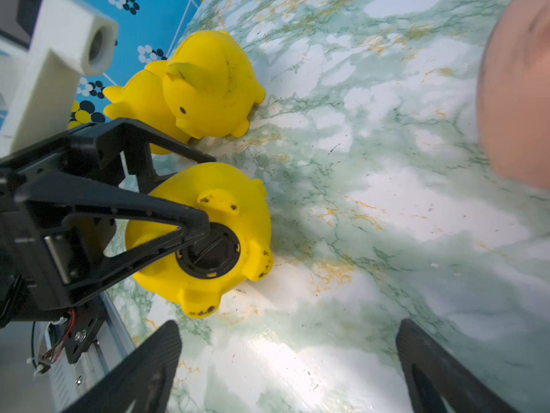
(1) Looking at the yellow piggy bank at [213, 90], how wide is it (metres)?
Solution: 0.108 metres
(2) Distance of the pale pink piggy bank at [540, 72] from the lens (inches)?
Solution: 3.6 inches
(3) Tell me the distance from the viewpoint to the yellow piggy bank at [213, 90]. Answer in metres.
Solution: 0.254 metres
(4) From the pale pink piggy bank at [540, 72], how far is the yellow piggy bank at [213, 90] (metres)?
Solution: 0.250 metres
